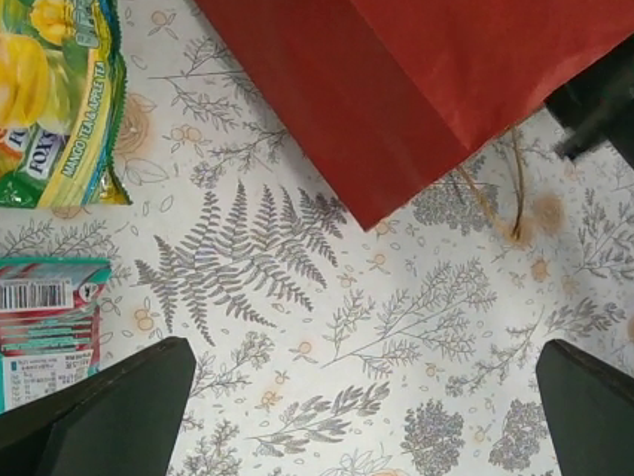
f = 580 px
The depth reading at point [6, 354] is 30.7 cm.
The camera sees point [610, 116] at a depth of 33.3 cm.
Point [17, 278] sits 31.7 cm from the camera.
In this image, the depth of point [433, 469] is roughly 43.0 cm.
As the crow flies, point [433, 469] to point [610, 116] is 28.3 cm.
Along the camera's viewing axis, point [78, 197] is 33.9 cm out.
